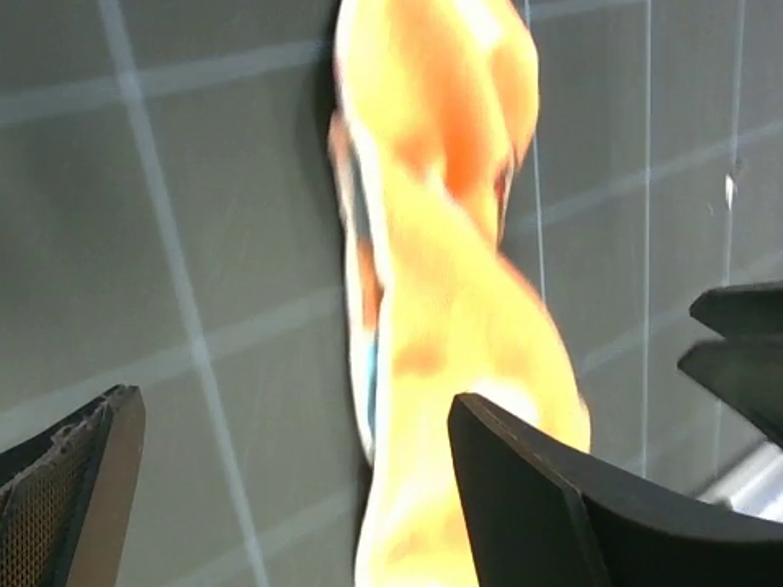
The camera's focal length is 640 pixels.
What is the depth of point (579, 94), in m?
0.36
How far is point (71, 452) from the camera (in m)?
0.11
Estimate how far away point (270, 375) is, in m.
0.29
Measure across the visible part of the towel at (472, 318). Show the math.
Physical size ≈ 10.0 cm
Endpoints: (349, 325), (548, 314)
Size in the image = sqrt((548 - 349)^2 + (325 - 314)^2) = 199 px
